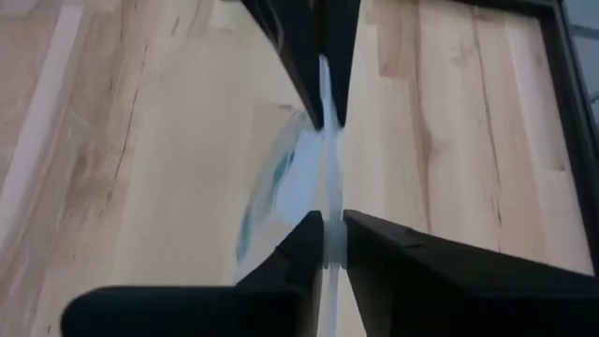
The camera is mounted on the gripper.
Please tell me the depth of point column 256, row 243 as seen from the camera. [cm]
25.1 cm
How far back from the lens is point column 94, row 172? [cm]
24.3 cm
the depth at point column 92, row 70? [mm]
266 mm
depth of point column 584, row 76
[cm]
35.5 cm
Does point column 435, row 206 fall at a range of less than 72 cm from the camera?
Yep
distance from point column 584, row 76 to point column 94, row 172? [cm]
52.5 cm
